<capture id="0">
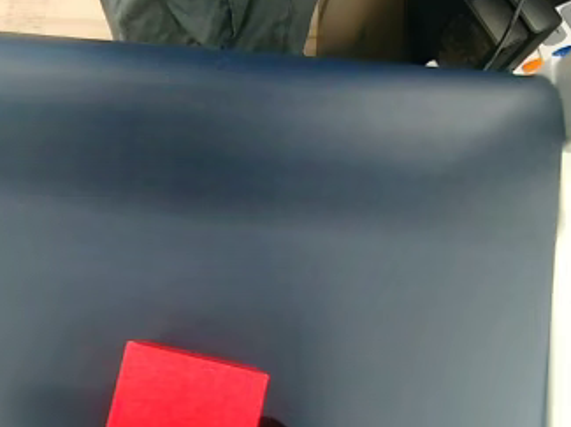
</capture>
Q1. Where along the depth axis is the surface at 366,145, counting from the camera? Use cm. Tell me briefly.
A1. Maybe 15.1 cm.

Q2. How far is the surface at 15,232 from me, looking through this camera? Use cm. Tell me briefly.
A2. I'd estimate 12.3 cm.

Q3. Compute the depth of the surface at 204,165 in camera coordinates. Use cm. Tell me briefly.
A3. About 14.0 cm.

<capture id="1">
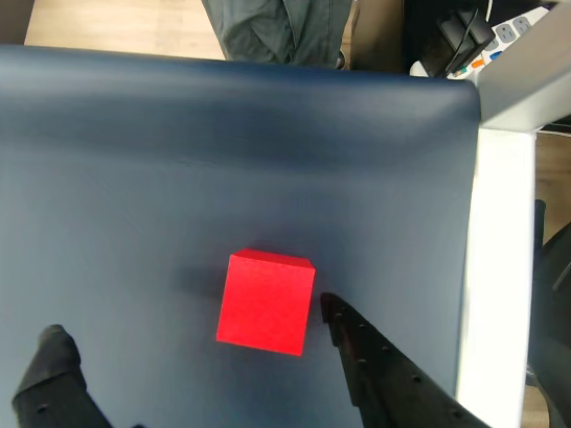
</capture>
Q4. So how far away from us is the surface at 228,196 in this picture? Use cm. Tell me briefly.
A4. It's about 15.0 cm away.

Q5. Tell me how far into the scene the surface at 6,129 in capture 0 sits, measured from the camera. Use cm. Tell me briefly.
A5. It's 13.0 cm away.

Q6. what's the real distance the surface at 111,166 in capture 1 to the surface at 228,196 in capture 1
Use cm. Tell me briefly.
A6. The distance is about 7.0 cm.

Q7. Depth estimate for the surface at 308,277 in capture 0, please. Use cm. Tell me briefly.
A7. Roughly 13.7 cm.

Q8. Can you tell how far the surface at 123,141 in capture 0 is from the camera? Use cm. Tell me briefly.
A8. Somewhere near 13.7 cm.

